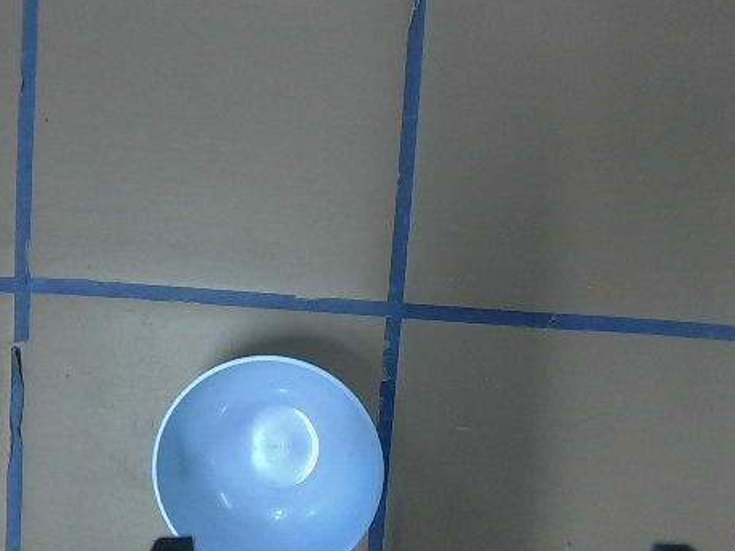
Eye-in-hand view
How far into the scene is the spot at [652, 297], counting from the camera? 18.8in.
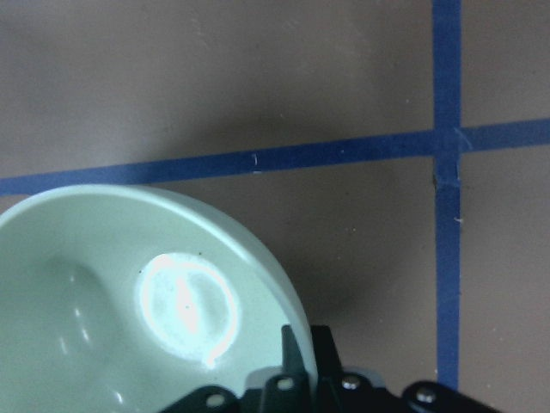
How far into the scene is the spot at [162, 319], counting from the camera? 8.0in.
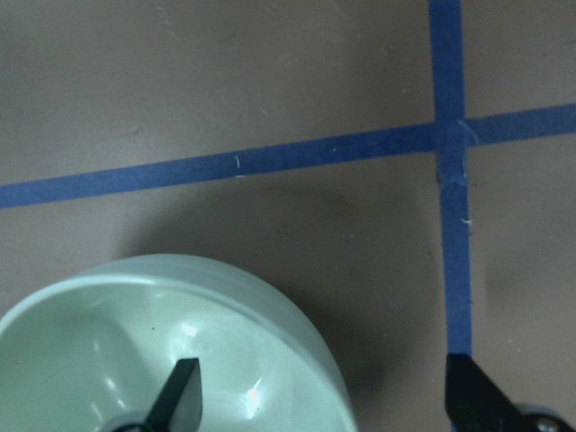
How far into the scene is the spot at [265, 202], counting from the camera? 6.6in.
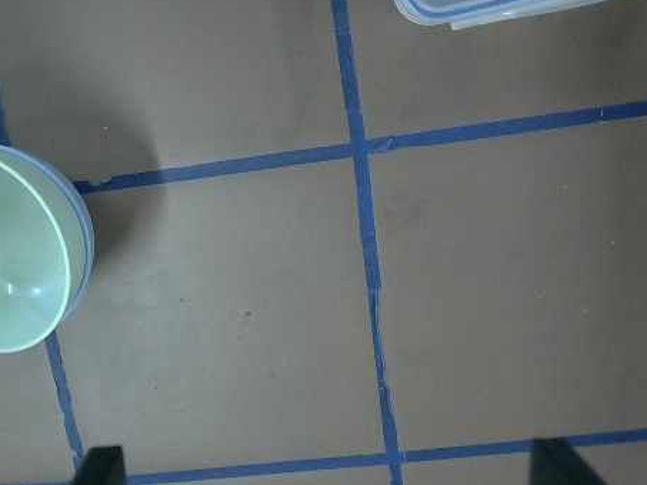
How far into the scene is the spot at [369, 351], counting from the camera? 19.6in.
